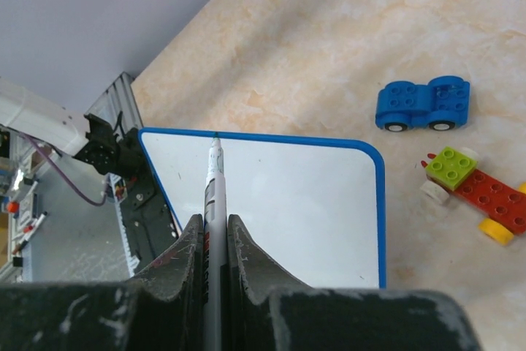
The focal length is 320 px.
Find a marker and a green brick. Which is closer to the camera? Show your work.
Marker: at (212, 227), depth ≈ 12.0 cm
Green brick: at (449, 168), depth ≈ 31.6 cm
Depths: 12.0 < 31.6
Closer: marker
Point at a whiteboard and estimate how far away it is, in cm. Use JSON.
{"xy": [305, 182], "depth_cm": 28.4}
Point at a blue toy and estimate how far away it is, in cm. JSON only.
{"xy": [415, 105], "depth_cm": 36.2}
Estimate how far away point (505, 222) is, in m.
0.293
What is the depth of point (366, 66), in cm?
45.1
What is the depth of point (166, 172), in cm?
42.3
